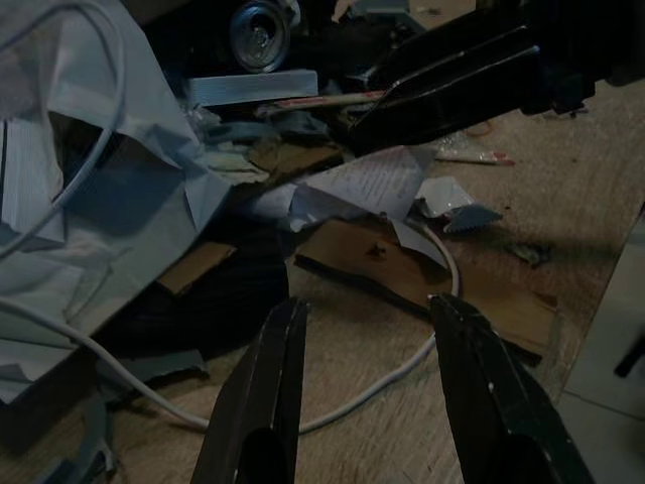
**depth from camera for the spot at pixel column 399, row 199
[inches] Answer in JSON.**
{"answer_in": 10.1}

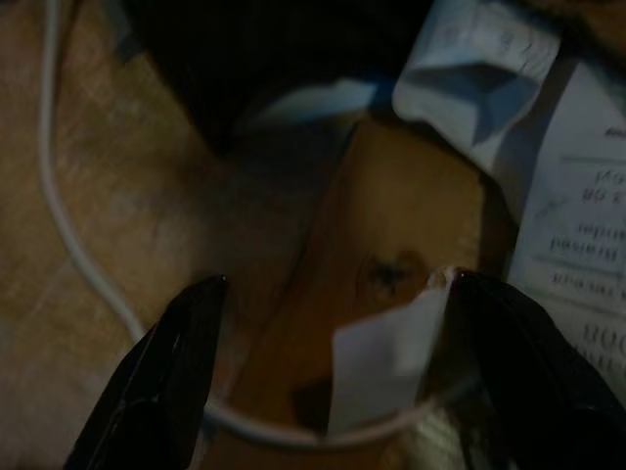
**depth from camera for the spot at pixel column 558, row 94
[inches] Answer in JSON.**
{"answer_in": 3.9}

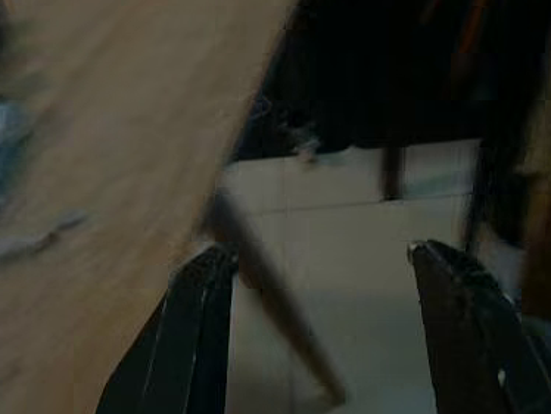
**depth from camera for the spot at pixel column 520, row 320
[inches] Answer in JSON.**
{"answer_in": 3.3}

